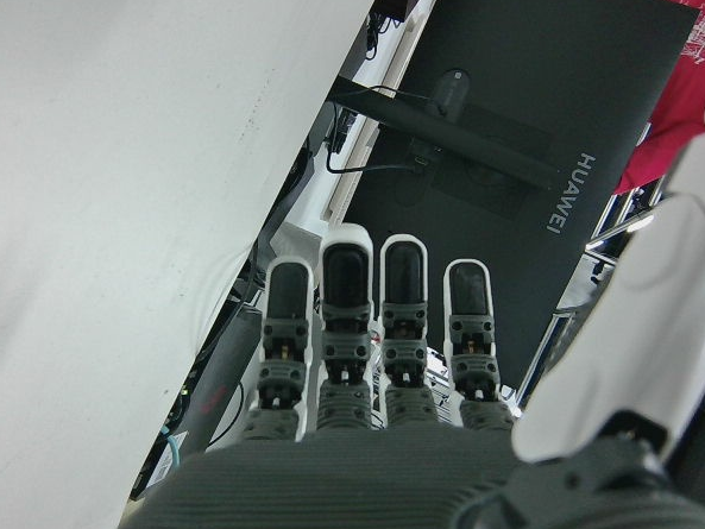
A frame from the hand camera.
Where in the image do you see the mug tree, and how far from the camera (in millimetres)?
I don't see any mug tree in this image.

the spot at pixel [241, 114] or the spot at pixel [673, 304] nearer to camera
The spot at pixel [673, 304], it seems.

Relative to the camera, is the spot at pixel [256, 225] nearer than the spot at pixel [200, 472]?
No

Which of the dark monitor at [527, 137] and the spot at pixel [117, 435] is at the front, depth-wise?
Going with the spot at pixel [117, 435].

